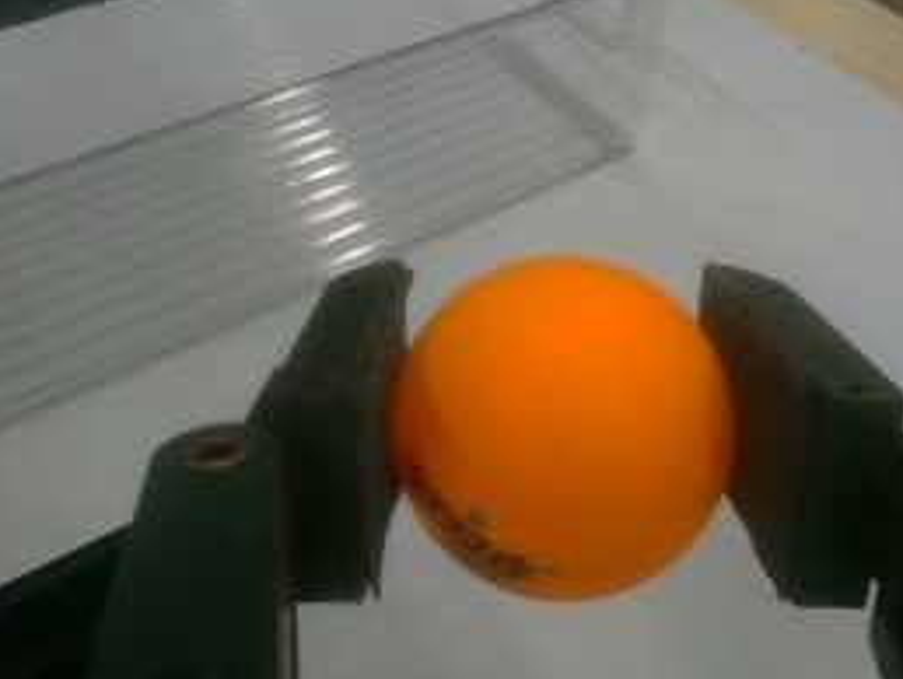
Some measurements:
Determine the physical width of the glossy orange ball.
=> 37 millimeters
Checking: how far is the glossy orange ball from my camera right now?
=> 75 millimeters
